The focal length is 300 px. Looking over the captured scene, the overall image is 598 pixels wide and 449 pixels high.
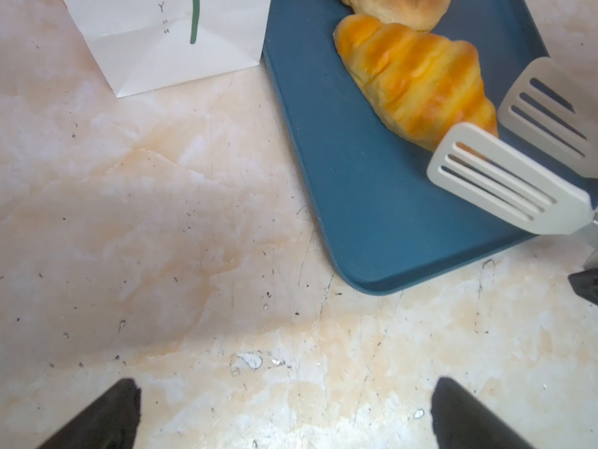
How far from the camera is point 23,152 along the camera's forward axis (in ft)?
0.620

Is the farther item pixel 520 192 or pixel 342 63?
pixel 342 63

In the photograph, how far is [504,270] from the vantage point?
0.848 feet

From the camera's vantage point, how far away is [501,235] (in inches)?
10.20

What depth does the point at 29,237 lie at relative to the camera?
181mm

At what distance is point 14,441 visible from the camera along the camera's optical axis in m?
0.161

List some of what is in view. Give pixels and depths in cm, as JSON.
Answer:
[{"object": "ridged croissant", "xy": [416, 75], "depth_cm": 21.7}, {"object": "table", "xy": [80, 239], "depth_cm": 18.8}]

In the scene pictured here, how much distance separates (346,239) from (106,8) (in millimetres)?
190

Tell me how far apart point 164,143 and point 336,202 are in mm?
131

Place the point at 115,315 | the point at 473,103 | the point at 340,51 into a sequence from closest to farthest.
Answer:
the point at 115,315
the point at 473,103
the point at 340,51

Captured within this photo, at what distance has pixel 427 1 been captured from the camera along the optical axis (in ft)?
0.819

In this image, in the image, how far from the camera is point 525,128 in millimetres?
233

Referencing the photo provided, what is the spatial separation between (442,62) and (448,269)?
0.137 metres

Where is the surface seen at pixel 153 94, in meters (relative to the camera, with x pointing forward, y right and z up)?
(0.217, -0.107, 0.089)

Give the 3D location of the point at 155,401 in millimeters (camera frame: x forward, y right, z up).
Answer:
(181, -88, -101)

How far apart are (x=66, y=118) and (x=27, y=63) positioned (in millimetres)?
46

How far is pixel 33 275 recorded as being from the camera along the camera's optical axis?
17.8 cm

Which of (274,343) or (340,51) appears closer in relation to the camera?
(274,343)
